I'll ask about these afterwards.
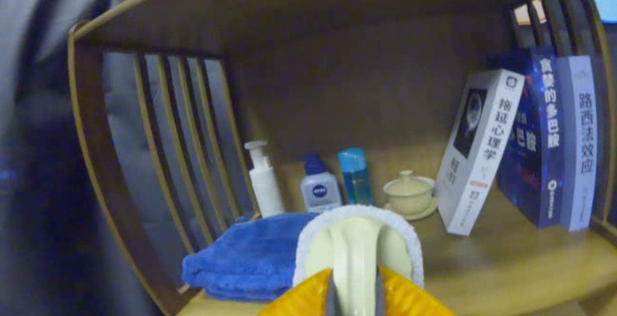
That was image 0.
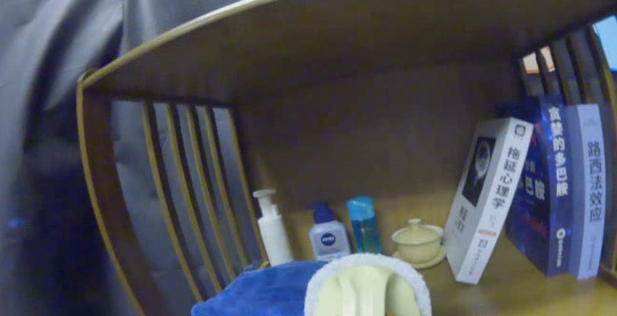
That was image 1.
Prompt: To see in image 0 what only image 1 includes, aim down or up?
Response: Up

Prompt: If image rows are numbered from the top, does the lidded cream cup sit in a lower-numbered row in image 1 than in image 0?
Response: No

